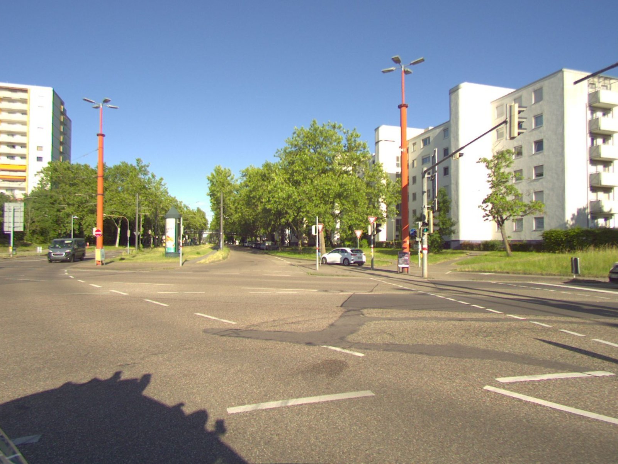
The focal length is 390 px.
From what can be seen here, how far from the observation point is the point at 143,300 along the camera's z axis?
1123 cm

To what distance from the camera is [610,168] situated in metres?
42.9

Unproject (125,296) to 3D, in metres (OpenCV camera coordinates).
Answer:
(-5.98, 2.03, 12.22)

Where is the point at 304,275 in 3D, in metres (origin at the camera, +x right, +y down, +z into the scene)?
(-0.34, 2.74, 24.95)

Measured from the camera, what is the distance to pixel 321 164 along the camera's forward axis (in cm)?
4518

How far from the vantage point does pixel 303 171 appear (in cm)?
4699

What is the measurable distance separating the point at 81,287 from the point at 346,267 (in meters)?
19.9

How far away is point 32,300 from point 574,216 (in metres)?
46.3

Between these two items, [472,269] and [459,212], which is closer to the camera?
[472,269]

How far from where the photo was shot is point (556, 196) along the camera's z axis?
137 feet

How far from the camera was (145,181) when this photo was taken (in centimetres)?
5704

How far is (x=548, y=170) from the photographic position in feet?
140

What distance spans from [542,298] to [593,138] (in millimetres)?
39400

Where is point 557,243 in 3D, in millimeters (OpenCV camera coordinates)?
(22052, 943, 35686)

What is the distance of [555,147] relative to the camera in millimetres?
41791

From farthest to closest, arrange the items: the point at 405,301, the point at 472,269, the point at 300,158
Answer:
the point at 300,158 > the point at 472,269 > the point at 405,301

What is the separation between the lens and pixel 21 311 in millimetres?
8883

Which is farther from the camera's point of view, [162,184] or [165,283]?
[162,184]

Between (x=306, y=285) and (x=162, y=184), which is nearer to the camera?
(x=306, y=285)

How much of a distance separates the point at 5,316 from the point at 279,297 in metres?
7.00

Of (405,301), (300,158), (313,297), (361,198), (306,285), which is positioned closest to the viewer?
(405,301)

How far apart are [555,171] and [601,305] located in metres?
36.7

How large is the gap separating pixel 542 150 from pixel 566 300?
1473 inches
